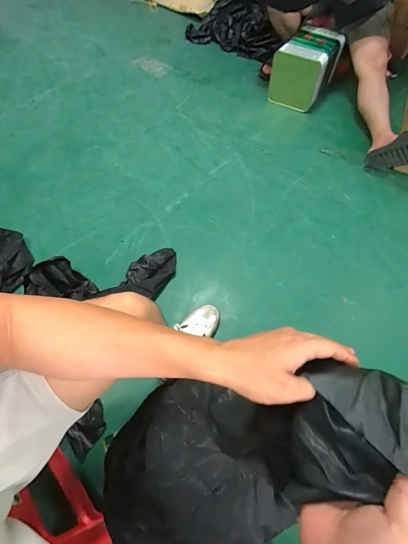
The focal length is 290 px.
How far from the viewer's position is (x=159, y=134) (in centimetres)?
140.4

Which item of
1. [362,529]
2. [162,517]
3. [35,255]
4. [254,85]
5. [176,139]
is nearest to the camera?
[362,529]

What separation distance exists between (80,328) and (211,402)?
13.65 inches

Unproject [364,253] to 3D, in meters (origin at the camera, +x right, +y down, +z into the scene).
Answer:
(0.603, -0.070, 1.101)

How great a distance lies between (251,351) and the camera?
1.038 ft

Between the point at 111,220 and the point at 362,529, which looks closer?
the point at 362,529

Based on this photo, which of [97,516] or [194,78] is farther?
[194,78]

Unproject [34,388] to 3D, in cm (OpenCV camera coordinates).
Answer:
(-21.4, 14.8, 37.2)

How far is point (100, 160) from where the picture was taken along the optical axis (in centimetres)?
130.3

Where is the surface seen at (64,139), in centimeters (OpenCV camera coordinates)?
(-63.7, -60.4, 133.7)

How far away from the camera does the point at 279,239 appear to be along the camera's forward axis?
1.093 meters

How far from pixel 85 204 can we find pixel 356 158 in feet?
3.915

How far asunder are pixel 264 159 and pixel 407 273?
73.3 centimetres

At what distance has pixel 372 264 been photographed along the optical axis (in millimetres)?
1072

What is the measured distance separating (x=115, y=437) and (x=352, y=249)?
0.995 metres

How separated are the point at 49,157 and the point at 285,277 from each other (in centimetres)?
112.9

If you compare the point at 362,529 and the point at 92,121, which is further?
the point at 92,121

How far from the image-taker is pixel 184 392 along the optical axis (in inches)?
23.09

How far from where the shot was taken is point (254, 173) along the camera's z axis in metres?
1.260

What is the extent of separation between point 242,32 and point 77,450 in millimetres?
2156

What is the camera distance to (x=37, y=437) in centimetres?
40.2

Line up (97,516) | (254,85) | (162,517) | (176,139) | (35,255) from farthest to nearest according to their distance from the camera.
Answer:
1. (254,85)
2. (176,139)
3. (35,255)
4. (97,516)
5. (162,517)

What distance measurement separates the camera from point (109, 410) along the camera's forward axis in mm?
835
